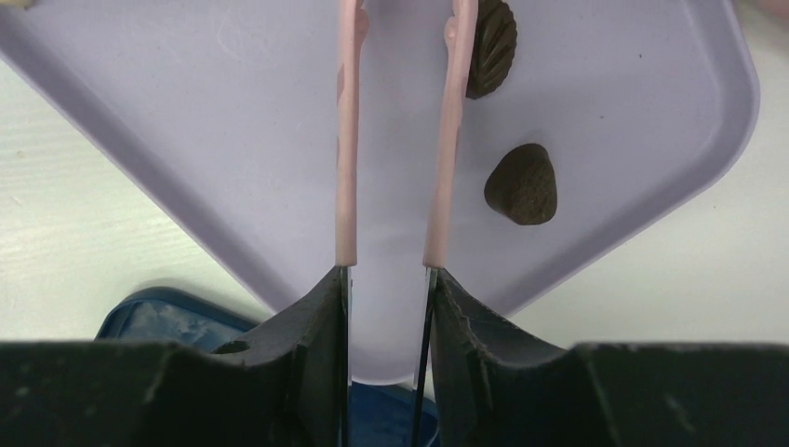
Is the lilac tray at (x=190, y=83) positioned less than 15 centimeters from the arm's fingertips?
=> yes
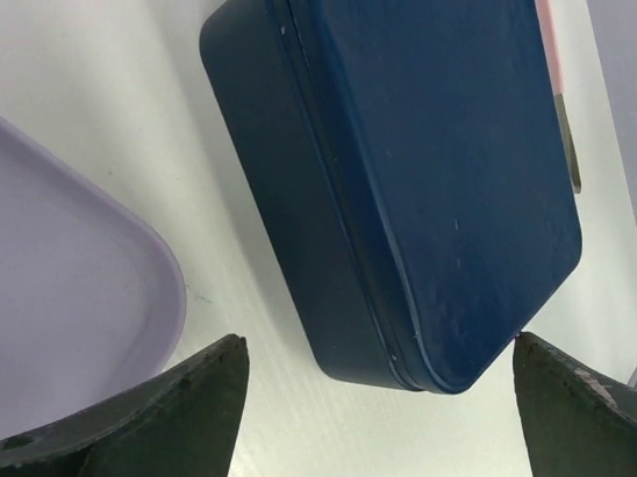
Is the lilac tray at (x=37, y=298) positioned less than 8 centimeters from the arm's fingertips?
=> no
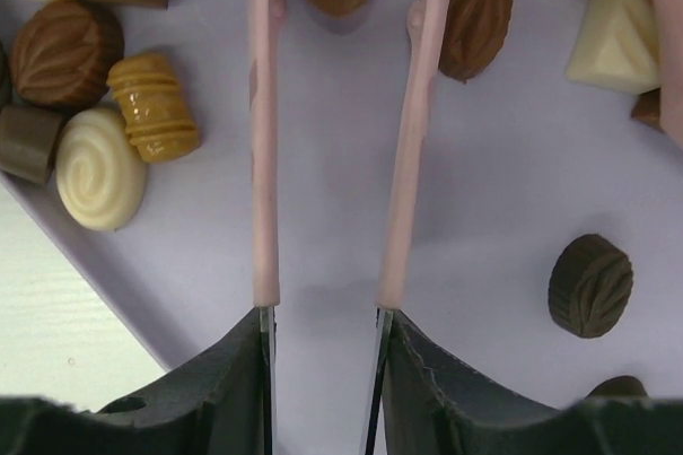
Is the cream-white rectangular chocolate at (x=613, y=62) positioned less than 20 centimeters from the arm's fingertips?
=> yes
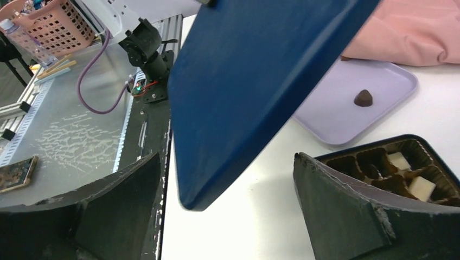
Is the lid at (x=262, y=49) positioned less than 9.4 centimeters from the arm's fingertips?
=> yes
